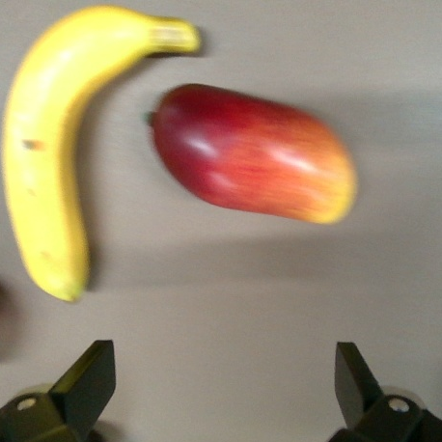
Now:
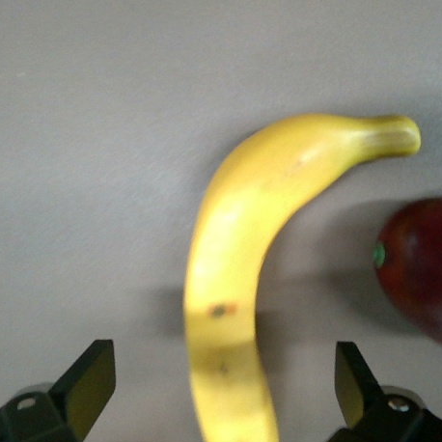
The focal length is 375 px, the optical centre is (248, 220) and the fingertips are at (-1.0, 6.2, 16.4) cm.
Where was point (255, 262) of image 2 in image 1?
[60, 113]
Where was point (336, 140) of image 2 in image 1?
[126, 28]
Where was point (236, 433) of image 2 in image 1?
[43, 246]
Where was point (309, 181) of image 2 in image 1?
[104, 57]
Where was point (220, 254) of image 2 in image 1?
[30, 101]
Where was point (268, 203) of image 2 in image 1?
[72, 68]
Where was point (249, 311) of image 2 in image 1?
[52, 150]
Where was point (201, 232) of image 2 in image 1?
[16, 82]
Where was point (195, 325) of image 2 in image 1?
[11, 153]
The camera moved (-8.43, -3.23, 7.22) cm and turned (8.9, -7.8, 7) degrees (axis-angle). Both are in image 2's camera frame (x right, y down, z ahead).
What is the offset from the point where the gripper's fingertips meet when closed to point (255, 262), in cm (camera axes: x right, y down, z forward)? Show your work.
In image 1: (60, 113)
Lens distortion: small
With the camera's turn undone = (60, 113) rotated by (-8.9, 7.8, -7) degrees = (117, 196)
Disparity in x = 117 - 255 = -138 px
Pixels from centre = 117 - 248 = -131 px
Depth = (focal length * move right - pixels from centre * move ahead) / disparity = (375 * (-8.43) - (-131) * 7.22) / (-138) = (-3161.25 - (-945.82)) / (-138) = -2215.43 / (-138) = 16.1 cm
Right of the camera = (x - centre x) * depth / focal length = (255 - 248) * 16.1 / 375 = 0.3 cm
Down from the camera = (y - centre y) * depth / focal length = (262 - 220) * 16.1 / 375 = 1.8 cm
Offset = (right, down, depth) - fingertips = (0.3, 1.8, 16.1) - (-1.0, 6.2, 16.4) = (1.3, -4.4, -0.3) cm
Is that point where the fingertips would close? no
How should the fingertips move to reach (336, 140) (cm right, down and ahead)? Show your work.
In image 1: (126, 28)
Lens distortion: small
With the camera's turn undone = (126, 28) rotated by (-8.9, 7.8, -7) degrees = (169, 113)
Disparity in x = 169 - 336 = -167 px
Pixels from centre = 169 - 248 = -79 px
Depth = (focal length * move right - pixels from centre * move ahead) / disparity = (375 * (-8.43) - (-79) * 7.22) / (-167) = (-3161.25 - (-570.38)) / (-167) = -2590.87 / (-167) = 15.5 cm
Right of the camera = (x - centre x) * depth / focal length = (336 - 248) * 15.5 / 375 = 3.6 cm
Down from the camera = (y - centre y) * depth / focal length = (140 - 220) * 15.5 / 375 = -3.3 cm
Offset = (right, down, depth) - fingertips = (3.6, -3.3, 15.5) - (-1.0, 6.2, 16.4) = (4.6, -9.5, -0.9) cm
Is that point where the fingertips would close? no
